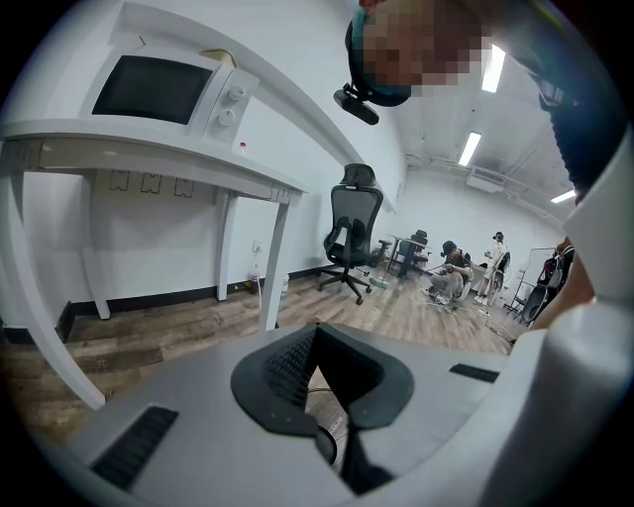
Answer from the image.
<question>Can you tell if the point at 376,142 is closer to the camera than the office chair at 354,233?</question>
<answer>Nope.</answer>
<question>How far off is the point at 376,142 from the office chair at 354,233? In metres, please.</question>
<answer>1.51</answer>
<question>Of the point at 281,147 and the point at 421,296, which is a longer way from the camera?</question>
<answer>point at 421,296</answer>
